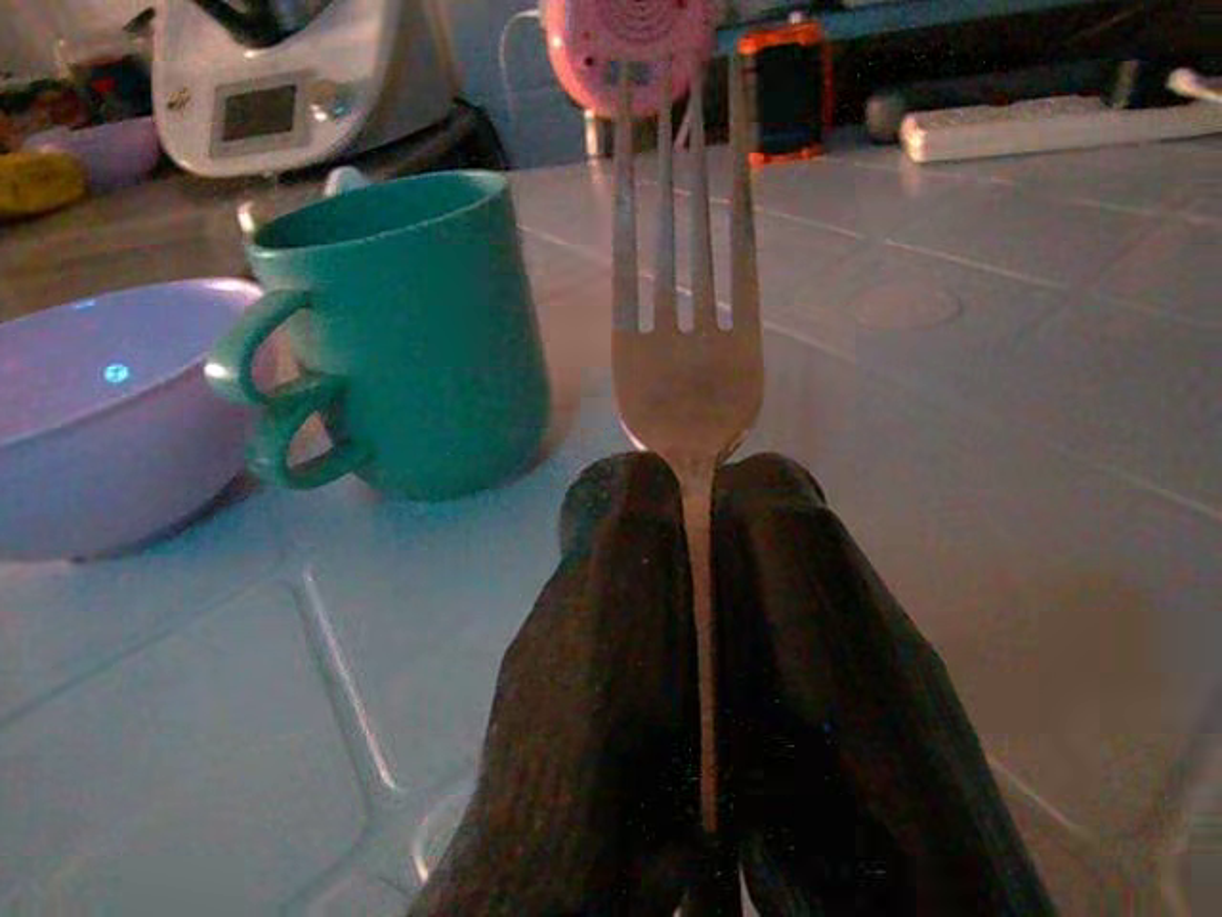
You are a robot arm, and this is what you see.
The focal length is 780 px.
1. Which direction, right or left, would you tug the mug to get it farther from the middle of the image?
left
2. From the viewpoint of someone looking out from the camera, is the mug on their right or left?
left
